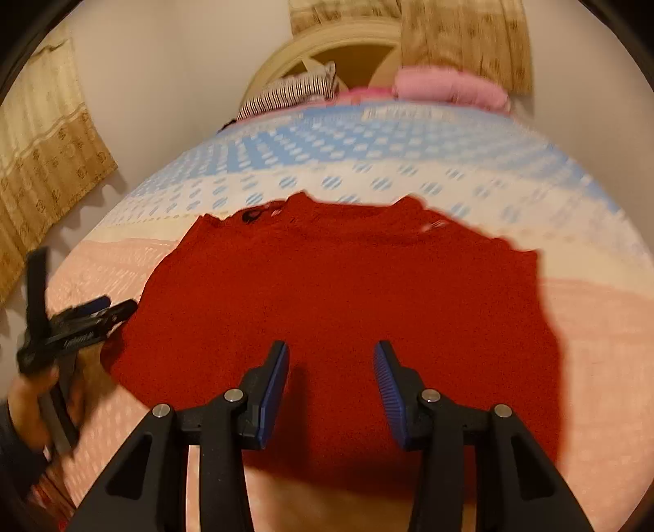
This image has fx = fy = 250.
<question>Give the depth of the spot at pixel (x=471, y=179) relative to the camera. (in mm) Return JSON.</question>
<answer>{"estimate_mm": 306}</answer>
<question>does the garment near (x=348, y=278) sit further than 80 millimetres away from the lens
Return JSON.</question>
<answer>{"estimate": true}</answer>
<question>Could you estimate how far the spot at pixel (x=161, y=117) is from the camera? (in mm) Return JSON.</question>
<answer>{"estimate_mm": 1355}</answer>
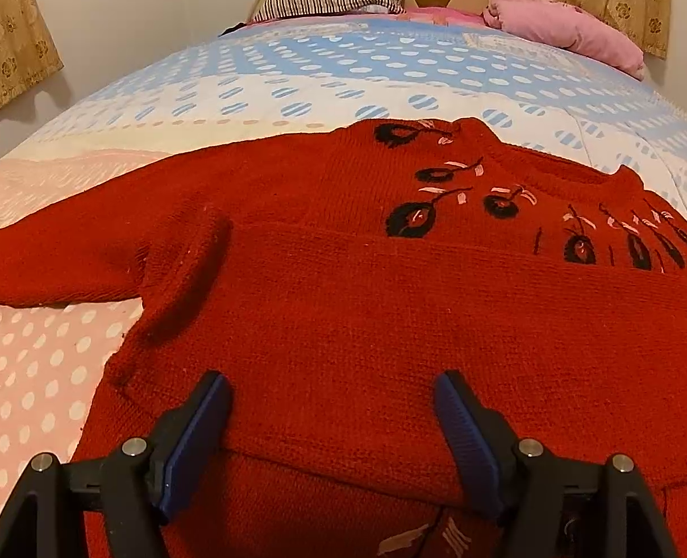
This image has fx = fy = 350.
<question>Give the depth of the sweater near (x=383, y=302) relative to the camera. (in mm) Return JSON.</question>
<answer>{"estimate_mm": 128}</answer>
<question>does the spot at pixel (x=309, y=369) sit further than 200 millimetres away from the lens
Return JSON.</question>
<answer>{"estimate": false}</answer>
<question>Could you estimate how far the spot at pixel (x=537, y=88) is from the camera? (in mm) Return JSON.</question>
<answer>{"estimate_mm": 377}</answer>
